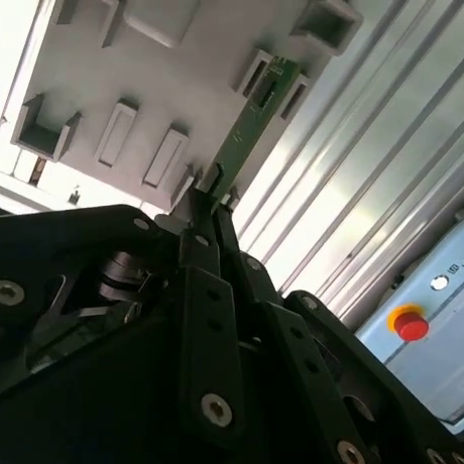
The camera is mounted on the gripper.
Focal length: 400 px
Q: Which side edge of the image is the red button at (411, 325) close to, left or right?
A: right
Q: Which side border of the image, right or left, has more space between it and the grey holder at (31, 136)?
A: right
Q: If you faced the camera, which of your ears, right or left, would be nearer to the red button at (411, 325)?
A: left
